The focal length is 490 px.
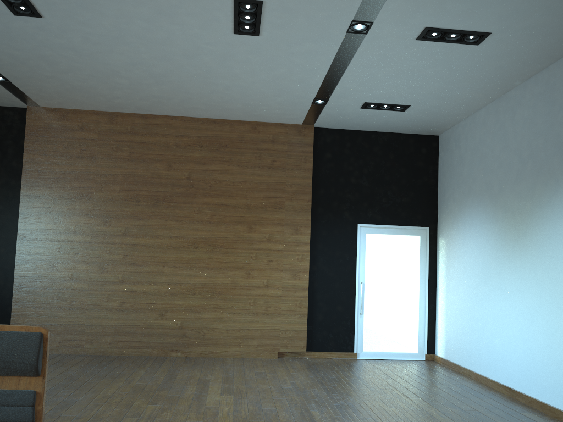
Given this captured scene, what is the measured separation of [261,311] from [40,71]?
175 inches

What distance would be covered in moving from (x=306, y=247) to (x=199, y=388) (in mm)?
2979

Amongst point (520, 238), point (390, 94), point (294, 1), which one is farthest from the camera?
point (390, 94)

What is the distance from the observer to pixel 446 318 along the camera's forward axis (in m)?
7.55

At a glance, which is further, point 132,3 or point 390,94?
point 390,94

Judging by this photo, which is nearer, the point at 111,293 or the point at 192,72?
the point at 192,72

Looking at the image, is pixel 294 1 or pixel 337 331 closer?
pixel 294 1

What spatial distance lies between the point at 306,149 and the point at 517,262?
141 inches

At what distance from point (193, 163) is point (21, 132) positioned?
266 centimetres

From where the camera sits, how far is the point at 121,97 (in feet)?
22.5

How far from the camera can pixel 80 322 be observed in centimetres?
729

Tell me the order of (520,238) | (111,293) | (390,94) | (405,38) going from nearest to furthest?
(405,38), (520,238), (390,94), (111,293)

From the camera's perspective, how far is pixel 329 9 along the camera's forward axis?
4.33 metres

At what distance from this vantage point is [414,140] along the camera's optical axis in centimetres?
810

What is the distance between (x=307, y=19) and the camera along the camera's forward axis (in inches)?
178

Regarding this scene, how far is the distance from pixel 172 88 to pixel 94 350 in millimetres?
3986

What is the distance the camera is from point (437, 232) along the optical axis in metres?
8.02

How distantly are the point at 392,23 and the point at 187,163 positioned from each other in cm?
406

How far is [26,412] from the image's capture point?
1.98 metres

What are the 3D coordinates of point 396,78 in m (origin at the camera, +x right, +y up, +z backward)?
(1.37, 1.85, -5.81)

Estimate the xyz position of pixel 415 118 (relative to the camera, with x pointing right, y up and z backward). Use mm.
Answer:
(2005, 1724, -7293)

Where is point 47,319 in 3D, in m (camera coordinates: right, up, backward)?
(-3.49, -1.28, -7.25)

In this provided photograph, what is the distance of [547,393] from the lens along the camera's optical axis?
5085mm
